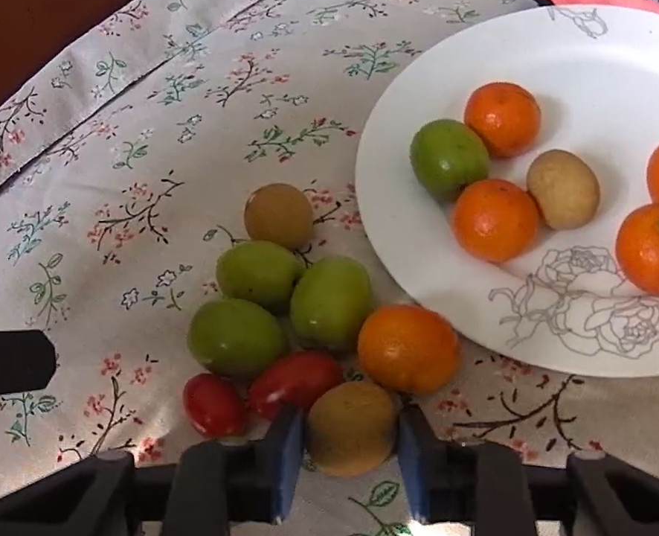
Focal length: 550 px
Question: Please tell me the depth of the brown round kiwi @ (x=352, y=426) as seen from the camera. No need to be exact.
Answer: Approx. 13 centimeters

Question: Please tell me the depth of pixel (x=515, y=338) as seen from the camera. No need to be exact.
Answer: Approx. 17 centimeters

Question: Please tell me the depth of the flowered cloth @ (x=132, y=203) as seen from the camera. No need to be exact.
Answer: Approx. 28 centimeters

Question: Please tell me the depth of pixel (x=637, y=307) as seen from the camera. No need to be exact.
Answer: Approx. 16 centimeters

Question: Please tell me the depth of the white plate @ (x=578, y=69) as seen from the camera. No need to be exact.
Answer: Approx. 24 centimeters

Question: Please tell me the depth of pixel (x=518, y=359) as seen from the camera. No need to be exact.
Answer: Approx. 16 centimeters

